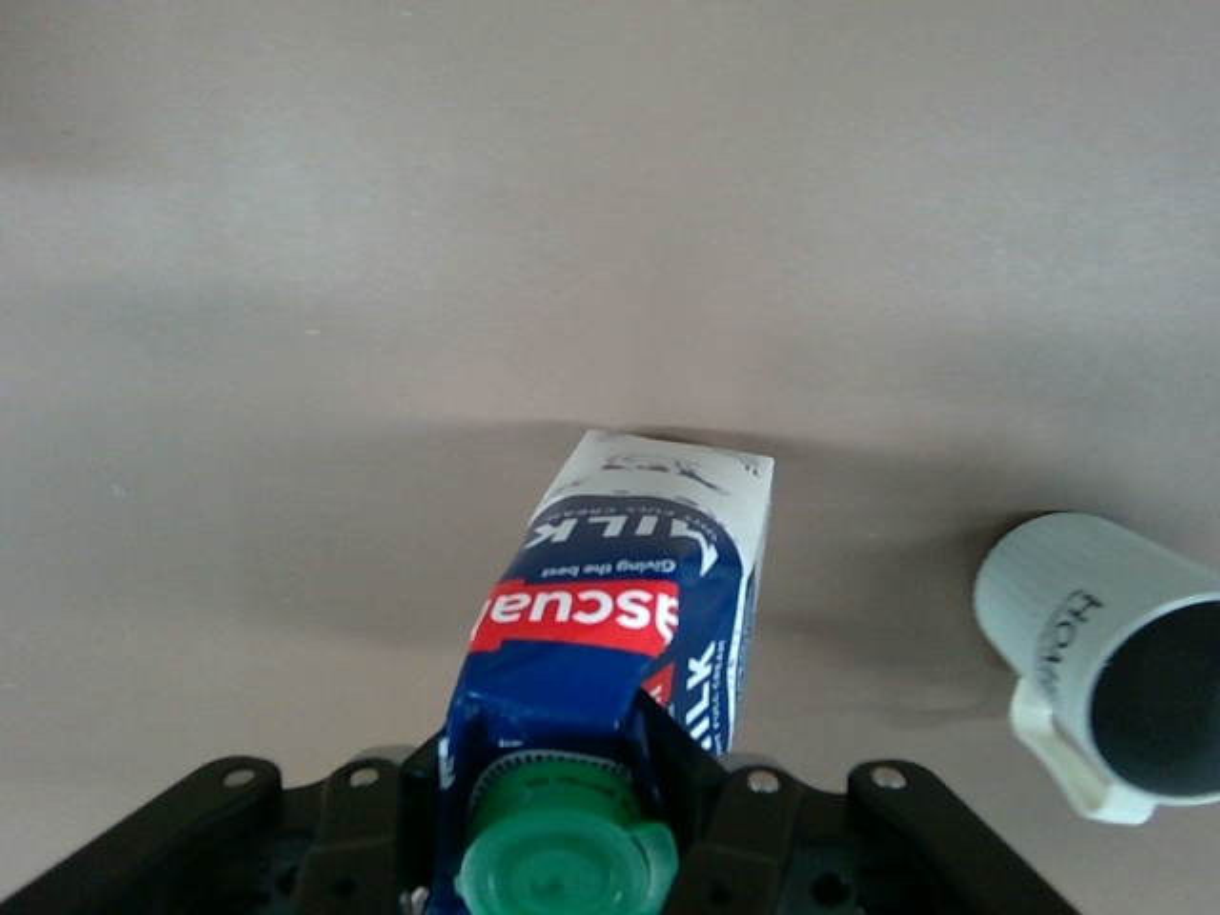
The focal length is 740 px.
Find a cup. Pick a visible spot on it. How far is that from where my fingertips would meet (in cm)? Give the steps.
Where the fingertips would meet: pixel (569, 745), depth ≈ 16.4 cm
Cup: pixel (1102, 620), depth ≈ 25.4 cm
Ahead = object depth − fingertip depth = 25.4 − 16.4 = 9.0 cm
Right of the fingertips ≈ 17.9 cm
Down from the fingertips ≈ -0.8 cm
Distance = √(ahead² + right² + down²) = √(9.0² + 17.9² + (-0.8)²) = 20.1 cm
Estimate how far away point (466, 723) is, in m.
0.122
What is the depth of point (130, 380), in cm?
34.4
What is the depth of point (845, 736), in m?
0.369
